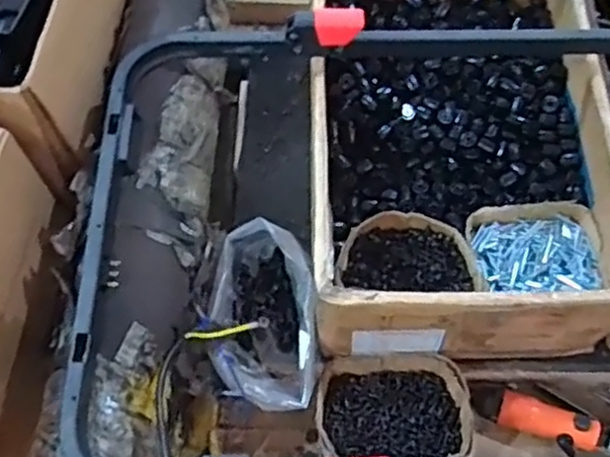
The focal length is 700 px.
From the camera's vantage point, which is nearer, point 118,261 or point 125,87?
point 118,261

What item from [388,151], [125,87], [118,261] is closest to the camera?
[118,261]

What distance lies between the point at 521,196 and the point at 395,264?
19.6cm

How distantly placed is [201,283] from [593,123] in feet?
1.666

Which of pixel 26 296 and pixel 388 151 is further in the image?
pixel 388 151

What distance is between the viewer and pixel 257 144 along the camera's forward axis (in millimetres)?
994

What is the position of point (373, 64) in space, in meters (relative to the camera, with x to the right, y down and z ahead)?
(0.094, -0.224, 0.940)

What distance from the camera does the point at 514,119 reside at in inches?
35.62

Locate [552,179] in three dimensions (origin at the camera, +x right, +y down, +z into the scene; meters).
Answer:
(0.318, -0.063, 0.870)

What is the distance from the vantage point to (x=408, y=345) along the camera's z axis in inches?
31.03

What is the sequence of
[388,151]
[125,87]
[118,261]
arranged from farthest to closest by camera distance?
[388,151] → [125,87] → [118,261]

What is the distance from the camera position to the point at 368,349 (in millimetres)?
791

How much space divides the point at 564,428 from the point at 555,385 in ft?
0.286

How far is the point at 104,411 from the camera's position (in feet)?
2.084

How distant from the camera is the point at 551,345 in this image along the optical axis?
2.575ft

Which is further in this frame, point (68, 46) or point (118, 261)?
point (68, 46)

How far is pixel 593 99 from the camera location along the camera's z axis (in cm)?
81.9

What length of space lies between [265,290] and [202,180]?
0.566 ft

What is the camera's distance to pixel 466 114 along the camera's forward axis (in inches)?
36.39

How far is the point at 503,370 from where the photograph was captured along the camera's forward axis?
836 millimetres

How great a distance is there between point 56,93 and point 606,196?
2.045 ft

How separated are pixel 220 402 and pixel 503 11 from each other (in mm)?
670

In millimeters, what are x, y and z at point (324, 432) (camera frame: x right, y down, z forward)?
(22, 218, 750)
